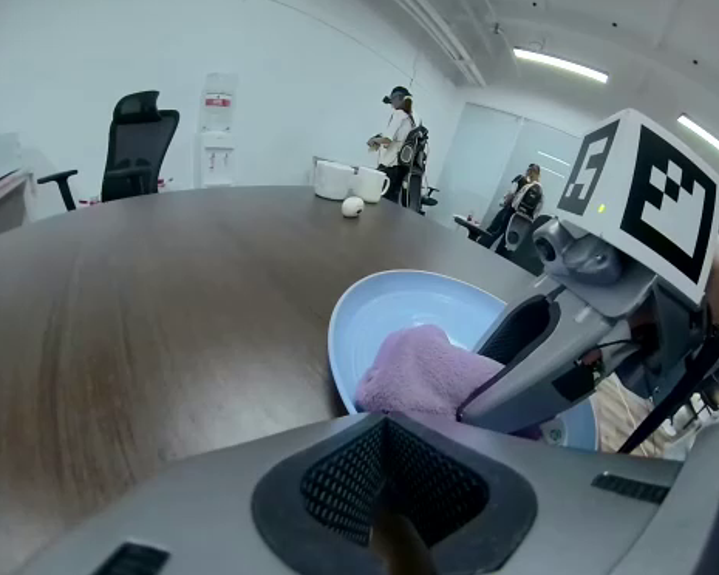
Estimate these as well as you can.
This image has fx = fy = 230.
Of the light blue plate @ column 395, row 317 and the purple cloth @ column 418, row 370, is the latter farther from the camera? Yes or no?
No
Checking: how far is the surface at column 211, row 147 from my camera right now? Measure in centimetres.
187.4 cm
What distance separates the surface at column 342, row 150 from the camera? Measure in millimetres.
2975 mm
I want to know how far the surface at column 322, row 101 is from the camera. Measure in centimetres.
246.0 cm
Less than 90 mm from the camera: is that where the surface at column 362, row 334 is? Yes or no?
No
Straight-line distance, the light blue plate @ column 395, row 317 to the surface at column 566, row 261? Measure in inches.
6.2 in
